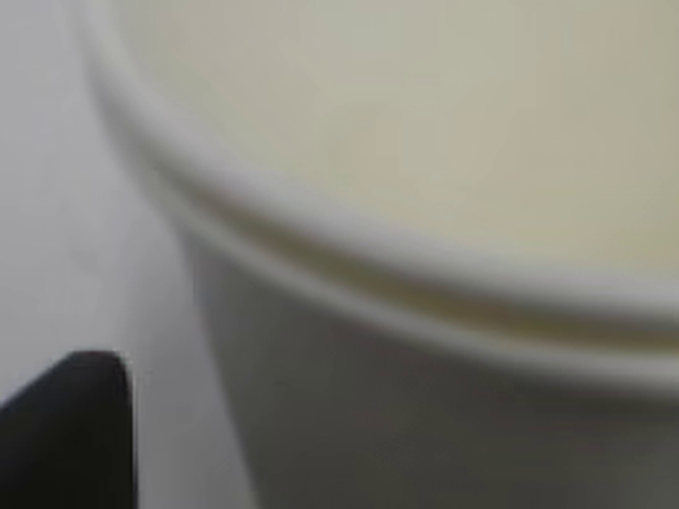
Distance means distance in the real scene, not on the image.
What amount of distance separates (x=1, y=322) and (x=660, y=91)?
0.305ft

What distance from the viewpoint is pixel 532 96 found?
0.427 feet

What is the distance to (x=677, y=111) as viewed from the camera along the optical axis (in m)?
0.125

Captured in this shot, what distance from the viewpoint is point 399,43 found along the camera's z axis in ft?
0.397

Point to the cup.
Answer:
(615, 184)

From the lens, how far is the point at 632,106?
5.03 inches

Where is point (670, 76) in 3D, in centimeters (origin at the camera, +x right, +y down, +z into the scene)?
(3.4, -1.8, 12.4)

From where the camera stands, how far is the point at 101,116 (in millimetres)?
204

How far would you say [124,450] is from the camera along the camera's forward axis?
0.124m

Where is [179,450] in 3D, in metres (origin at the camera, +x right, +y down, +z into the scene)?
(-0.018, 0.023, 0.154)

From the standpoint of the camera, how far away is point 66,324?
6.73 inches

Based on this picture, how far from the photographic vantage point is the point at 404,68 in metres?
0.123
